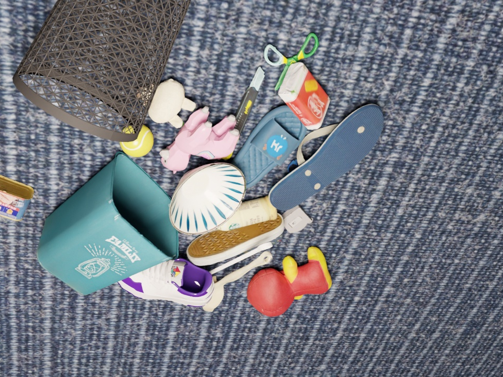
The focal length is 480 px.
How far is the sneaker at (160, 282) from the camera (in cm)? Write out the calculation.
Opposite edges: (117, 282), (211, 295)
Physical span across the line of sight ≈ 21.1 cm
Span in the image = √((211 − 117)² + (295 − 282)²) = 95 px
Distance = focal length × physical span / span in the image = 480 × 21.1 / 95 = 106.6 cm
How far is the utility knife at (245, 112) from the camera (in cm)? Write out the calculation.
Opposite edges: (261, 68), (224, 159)
Physical span across the line of sight ≈ 19.7 cm
Span in the image = √((261 − 224)² + (159 − 68)²) = 98 px
Distance = focal length × physical span / span in the image = 480 × 19.7 / 98 = 96.5 cm
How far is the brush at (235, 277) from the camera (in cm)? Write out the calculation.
Opposite edges: (202, 308), (269, 251)
Physical span across the line of sight ≈ 20.5 cm
Span in the image = √((269 − 202)² + (308 − 251)²) = 88 px
Distance = focal length × physical span / span in the image = 480 × 20.5 / 88 = 111.8 cm
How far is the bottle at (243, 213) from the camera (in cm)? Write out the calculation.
Opposite edges: (216, 228), (277, 213)
Physical span across the line of sight ≈ 14.0 cm
Span in the image = √((277 − 216)² + (228 − 213)²) = 63 px
Distance = focal length × physical span / span in the image = 480 × 14.0 / 63 = 106.7 cm
